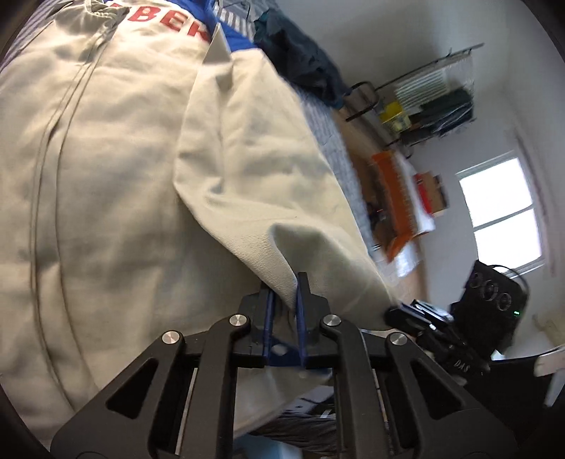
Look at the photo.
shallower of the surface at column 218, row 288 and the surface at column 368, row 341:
the surface at column 368, row 341
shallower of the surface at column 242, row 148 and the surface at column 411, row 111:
the surface at column 242, row 148
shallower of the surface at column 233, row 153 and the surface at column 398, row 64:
the surface at column 233, row 153
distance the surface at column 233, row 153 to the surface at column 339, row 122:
1660 mm
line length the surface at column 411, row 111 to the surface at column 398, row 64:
591 mm
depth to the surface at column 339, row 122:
1608 mm
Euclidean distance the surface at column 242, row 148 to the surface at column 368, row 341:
216 mm
